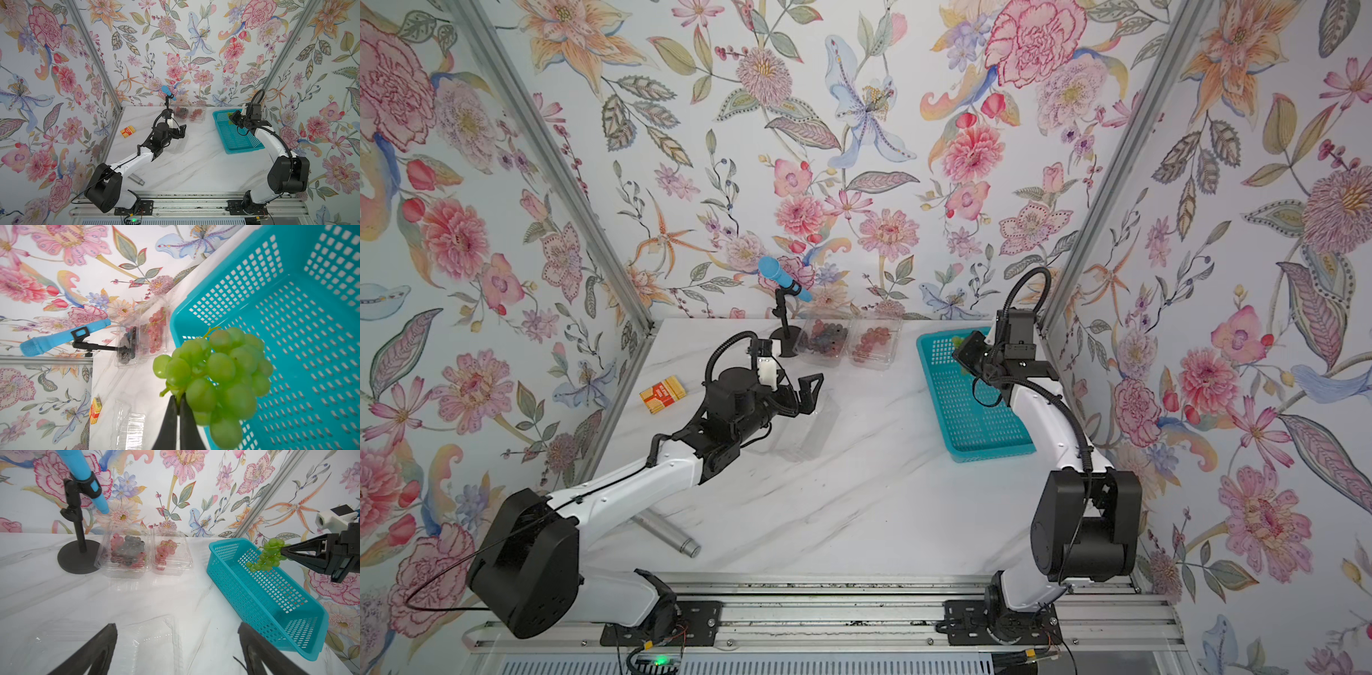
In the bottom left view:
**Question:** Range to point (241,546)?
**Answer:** 21.7 inches.

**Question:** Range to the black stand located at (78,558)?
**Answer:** 12.8 inches.

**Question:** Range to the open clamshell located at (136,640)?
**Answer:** 10.5 inches.

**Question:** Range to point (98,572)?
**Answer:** 13.4 inches.

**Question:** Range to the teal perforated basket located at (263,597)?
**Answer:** 19.3 inches.

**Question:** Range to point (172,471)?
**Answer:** 15.4 inches.

